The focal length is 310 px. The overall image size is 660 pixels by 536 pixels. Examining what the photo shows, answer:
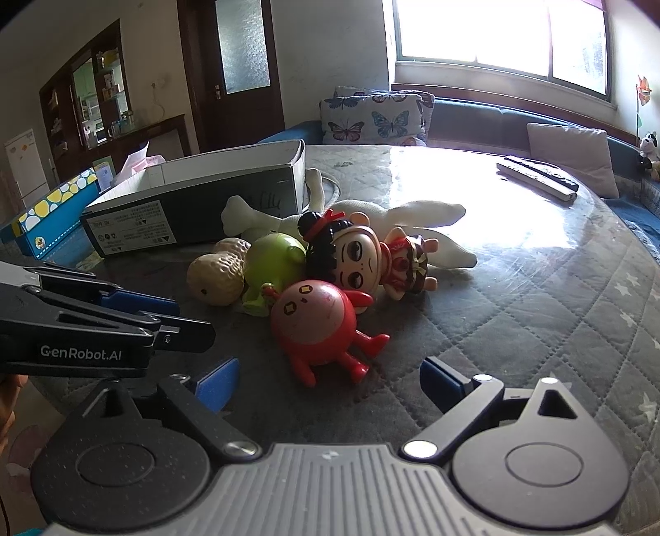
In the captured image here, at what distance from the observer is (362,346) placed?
17.4cm

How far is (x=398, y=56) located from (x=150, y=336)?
2.865 metres

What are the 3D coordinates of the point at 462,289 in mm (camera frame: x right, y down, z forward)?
(108, 3, 233)

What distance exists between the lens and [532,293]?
22.0 centimetres

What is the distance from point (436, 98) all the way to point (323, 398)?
6.655ft

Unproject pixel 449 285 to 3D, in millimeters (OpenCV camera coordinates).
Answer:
(98, 1, 238)

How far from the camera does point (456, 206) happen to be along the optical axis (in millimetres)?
257

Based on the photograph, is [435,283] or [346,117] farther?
[346,117]

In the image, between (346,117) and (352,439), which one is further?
(346,117)

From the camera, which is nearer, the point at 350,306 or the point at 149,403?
the point at 149,403

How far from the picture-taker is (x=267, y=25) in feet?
5.176

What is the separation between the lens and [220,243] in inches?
9.56

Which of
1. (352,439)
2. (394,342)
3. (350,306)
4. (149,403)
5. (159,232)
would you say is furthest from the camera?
(159,232)

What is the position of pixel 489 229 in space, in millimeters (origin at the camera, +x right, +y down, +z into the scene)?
(180, -62, 307)

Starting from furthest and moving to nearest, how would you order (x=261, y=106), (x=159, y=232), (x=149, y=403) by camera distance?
(x=261, y=106)
(x=159, y=232)
(x=149, y=403)

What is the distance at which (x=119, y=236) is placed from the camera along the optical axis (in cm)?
30.5

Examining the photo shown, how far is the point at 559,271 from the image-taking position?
0.785 feet

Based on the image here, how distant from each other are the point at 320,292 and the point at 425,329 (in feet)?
0.284

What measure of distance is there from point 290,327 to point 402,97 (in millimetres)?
1722

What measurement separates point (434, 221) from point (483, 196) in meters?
0.193

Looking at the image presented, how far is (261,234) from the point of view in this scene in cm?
29.4

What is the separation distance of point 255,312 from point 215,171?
0.348 m

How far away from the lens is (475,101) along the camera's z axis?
1784 mm
